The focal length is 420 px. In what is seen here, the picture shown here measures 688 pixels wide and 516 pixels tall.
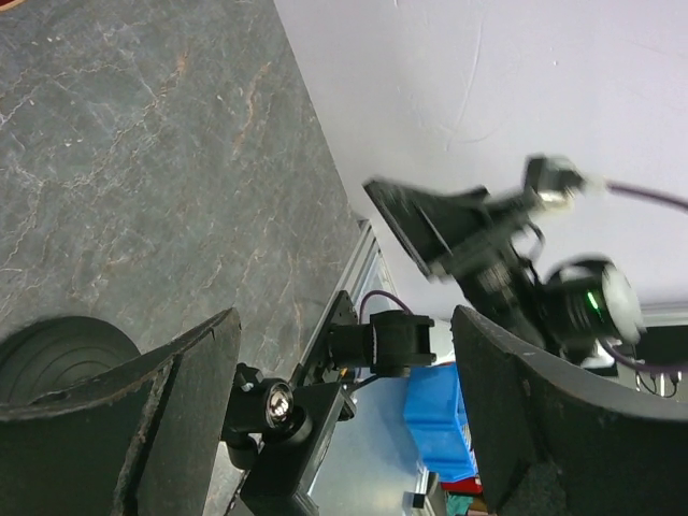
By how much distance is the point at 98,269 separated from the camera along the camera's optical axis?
318 mm

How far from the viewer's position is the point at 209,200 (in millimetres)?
440

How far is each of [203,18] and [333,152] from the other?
1.125 ft

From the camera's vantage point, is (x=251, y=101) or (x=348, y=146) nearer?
(x=251, y=101)

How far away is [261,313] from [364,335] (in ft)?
0.53

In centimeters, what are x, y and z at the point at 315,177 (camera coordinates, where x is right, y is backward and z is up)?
(-5.5, -66.7, 12.9)

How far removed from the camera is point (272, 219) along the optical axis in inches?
21.33

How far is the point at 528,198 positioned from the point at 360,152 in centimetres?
48.1

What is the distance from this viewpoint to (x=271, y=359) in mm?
501

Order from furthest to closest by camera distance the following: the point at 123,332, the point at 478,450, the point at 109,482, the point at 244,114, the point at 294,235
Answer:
the point at 294,235 > the point at 244,114 > the point at 123,332 > the point at 478,450 > the point at 109,482

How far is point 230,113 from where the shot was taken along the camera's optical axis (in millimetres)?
490

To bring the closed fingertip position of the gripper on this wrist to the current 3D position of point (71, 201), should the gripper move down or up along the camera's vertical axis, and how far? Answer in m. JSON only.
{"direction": "up", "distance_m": 0.061}

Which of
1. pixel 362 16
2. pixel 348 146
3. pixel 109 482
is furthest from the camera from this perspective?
pixel 348 146

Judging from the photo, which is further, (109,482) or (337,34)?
(337,34)

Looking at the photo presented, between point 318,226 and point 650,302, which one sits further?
point 650,302

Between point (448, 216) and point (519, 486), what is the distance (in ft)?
0.82

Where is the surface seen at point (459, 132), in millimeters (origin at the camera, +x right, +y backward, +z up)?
(183, -704, 213)

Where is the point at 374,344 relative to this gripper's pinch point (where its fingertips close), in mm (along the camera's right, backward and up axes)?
(34, -416, -95)

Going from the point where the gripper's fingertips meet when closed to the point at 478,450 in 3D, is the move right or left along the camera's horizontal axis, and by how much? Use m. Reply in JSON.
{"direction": "right", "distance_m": 0.037}

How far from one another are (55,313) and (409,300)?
75.2cm

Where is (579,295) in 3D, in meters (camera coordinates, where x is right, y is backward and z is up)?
(0.174, -0.317, -0.027)

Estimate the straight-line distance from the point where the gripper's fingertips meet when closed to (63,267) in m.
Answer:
0.25

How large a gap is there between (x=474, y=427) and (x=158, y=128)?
1.261ft

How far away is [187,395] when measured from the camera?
0.10m

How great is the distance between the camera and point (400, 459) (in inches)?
32.68

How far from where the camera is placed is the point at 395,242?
874mm

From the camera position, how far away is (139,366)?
91 mm
